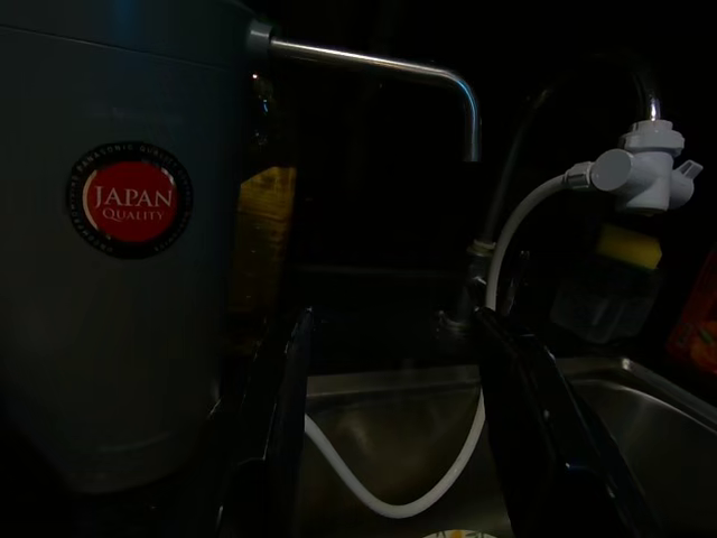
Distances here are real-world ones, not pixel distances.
[request] Tell me how far it is between the spot at <26, 312> and the spot at <210, 355>.
[reply] About 8.9 cm.
[request] Tell me which of the spot at <325, 55> and the spot at <715, 463> sits nearer to the lens.
[reply] The spot at <325, 55> is nearer the lens.
[request] In this image, is the spot at <26, 312> over 8 cm away from the camera?
[reply] Yes
[request] Check if the spot at <152, 460> is closer to camera than the spot at <286, 209>.
[reply] Yes
[request] The spot at <231, 18> is less than 9 cm from camera, true?
[reply] No
[request] Using depth, how far is the spot at <325, 55> from the spot at <152, 460>?
[reply] I'd say 22.3 cm.
[request] does the spot at <210, 355> sit further than 60 cm away from the lens
[reply] No
